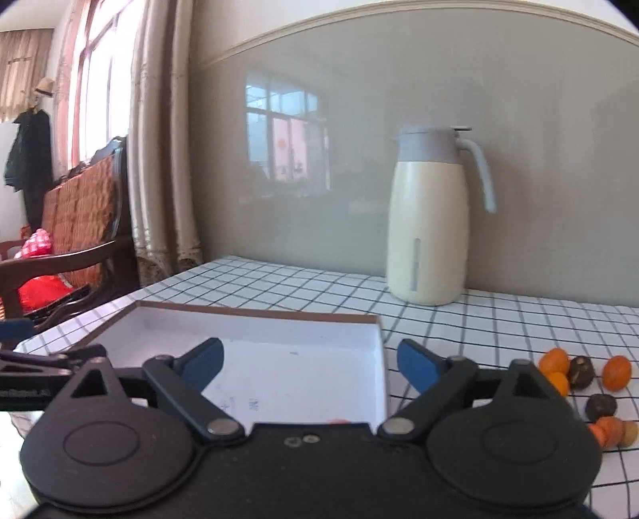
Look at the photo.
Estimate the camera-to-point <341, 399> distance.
~10 in.
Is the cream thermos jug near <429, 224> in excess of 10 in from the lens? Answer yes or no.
Yes.
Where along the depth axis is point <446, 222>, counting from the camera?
~16 in.
